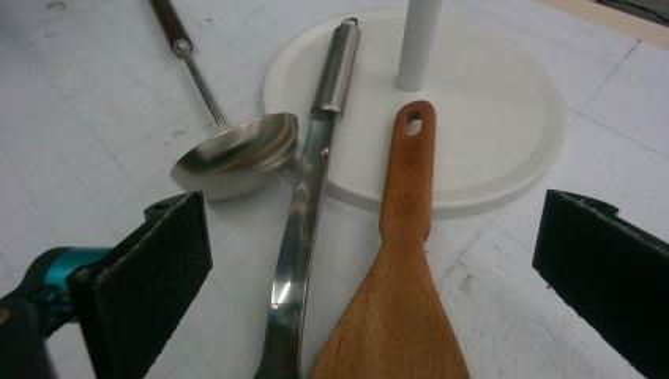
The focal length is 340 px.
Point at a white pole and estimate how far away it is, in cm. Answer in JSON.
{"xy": [418, 40], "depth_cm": 20.7}
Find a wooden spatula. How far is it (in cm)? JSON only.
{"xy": [401, 261], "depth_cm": 15.6}
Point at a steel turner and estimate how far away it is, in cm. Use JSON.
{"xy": [303, 213], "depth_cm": 17.4}
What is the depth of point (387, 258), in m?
0.16
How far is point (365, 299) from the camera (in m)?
0.15
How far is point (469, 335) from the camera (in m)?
0.15
